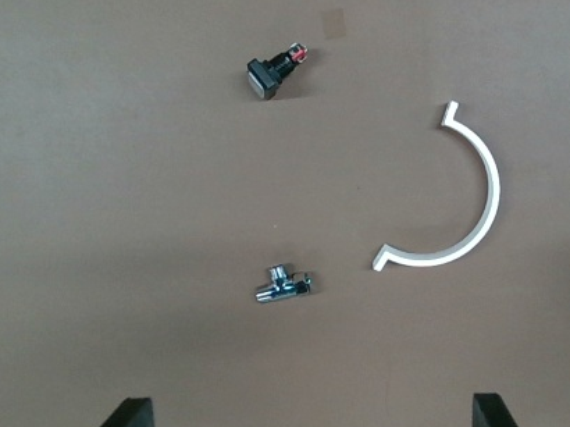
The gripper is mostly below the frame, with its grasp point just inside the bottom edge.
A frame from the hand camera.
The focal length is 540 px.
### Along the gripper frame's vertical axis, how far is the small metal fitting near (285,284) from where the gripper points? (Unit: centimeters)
6.1 cm down.

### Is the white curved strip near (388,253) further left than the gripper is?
Nope.

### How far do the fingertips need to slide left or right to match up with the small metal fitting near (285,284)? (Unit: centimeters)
6.0 cm to the left.

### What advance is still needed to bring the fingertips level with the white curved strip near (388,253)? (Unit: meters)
0.409 m.

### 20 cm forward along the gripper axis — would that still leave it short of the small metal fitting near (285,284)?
Yep.

